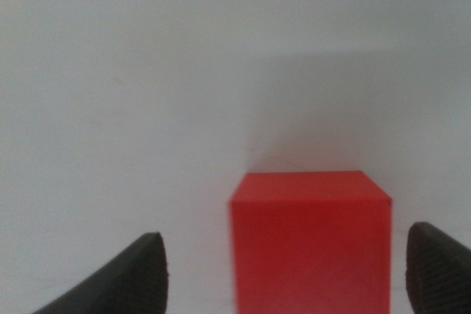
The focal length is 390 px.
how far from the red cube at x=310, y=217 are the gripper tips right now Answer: 0.6 in.
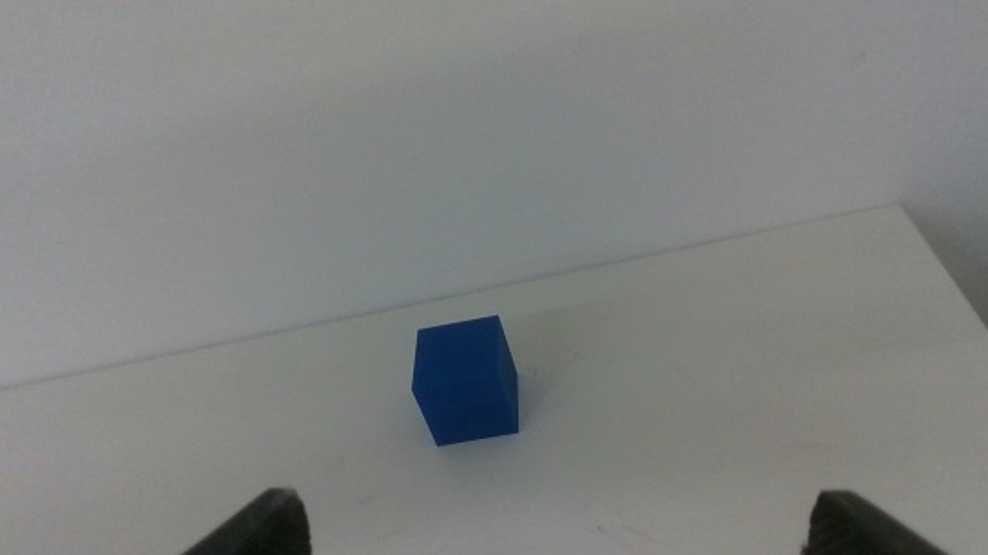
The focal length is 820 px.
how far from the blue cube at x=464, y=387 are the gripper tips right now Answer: 13.5 in.
